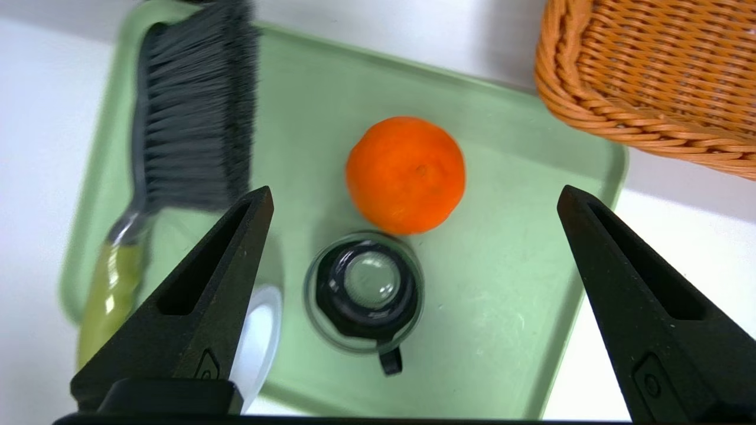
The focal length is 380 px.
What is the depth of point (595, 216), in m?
0.100
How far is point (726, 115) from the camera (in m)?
0.247
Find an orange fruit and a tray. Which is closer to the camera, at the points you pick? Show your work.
Orange fruit: pixel (405, 163), depth ≈ 21.0 cm
Tray: pixel (484, 346), depth ≈ 27.8 cm
Depths: 21.0 < 27.8
Answer: orange fruit
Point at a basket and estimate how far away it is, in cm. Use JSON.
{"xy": [647, 61], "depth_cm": 25.1}
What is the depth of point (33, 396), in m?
0.324
